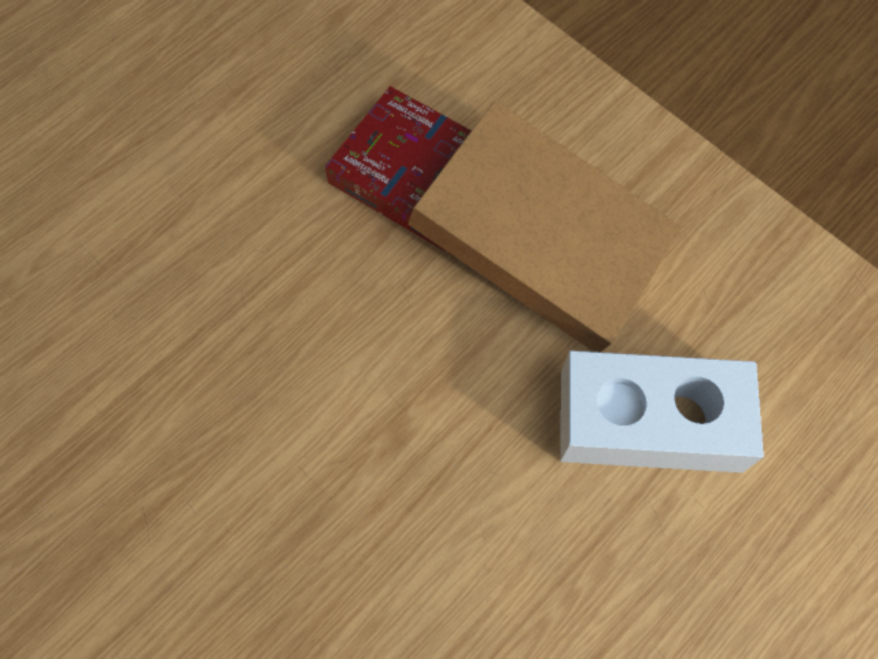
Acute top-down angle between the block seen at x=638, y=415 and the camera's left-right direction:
3 deg
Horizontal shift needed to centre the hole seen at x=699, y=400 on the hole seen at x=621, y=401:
45mm
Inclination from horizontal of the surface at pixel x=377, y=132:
0 deg
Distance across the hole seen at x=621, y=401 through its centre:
29mm
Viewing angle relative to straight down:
22 deg
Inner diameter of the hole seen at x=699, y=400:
29mm
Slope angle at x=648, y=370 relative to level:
0 deg
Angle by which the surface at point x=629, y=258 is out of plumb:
79 deg
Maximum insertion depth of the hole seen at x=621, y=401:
10mm
